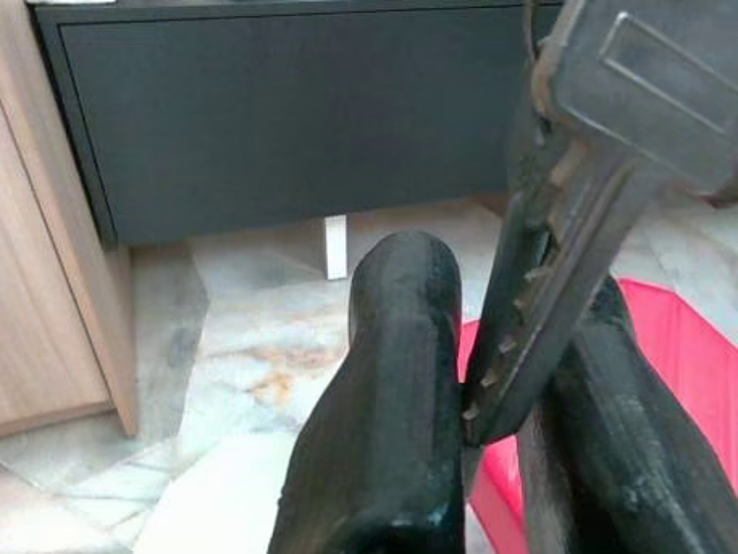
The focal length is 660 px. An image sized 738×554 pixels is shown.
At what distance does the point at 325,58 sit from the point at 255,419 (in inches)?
21.63

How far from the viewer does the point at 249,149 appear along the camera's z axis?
3.112 ft

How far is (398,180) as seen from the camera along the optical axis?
1.059 meters

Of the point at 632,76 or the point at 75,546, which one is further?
the point at 75,546

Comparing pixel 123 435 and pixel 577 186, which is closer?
pixel 577 186

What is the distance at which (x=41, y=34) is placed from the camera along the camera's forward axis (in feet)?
2.567

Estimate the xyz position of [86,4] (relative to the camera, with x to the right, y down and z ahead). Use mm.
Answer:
(-328, -319, 780)

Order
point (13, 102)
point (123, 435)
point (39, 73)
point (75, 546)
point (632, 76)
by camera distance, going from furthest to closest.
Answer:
1. point (123, 435)
2. point (75, 546)
3. point (39, 73)
4. point (13, 102)
5. point (632, 76)

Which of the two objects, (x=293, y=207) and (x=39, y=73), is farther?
(x=293, y=207)

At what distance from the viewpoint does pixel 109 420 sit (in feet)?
3.396

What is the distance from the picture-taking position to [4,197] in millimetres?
713

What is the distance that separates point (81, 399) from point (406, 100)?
2.030 feet

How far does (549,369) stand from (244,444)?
98.6 centimetres

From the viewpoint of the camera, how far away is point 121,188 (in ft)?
3.057

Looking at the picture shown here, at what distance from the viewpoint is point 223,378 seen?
1.101 m

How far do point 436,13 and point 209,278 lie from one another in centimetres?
67.6

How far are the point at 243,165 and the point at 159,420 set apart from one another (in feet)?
1.348

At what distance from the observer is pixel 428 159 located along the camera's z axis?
104.7 cm

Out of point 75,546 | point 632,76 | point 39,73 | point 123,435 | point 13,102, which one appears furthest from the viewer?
point 123,435

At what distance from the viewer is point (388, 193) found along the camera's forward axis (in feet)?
3.502

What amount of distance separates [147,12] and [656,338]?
683 mm

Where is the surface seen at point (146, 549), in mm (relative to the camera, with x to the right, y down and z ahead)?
(-285, 351, 881)

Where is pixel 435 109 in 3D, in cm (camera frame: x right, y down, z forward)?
(10.1, -25.8, 99.0)
